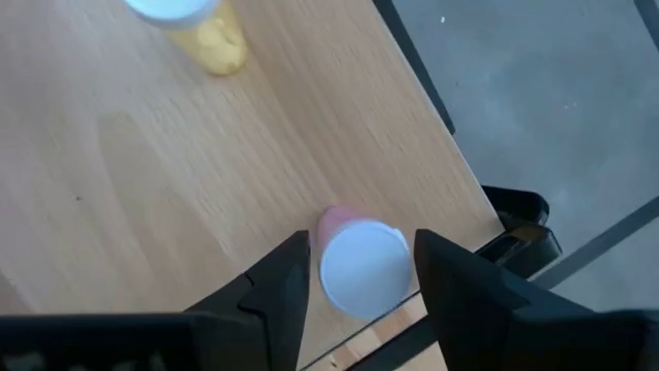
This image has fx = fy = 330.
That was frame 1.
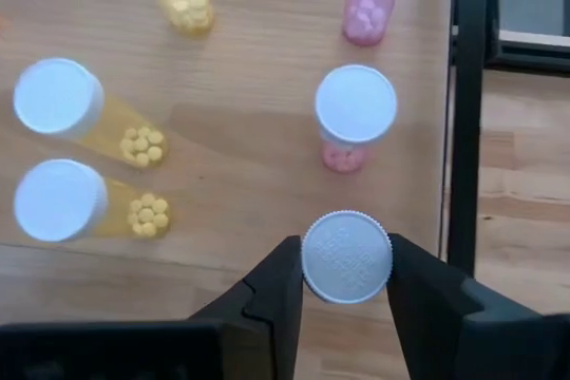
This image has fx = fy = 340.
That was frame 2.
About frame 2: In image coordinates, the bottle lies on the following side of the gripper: left.
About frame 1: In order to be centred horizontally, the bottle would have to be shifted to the right.
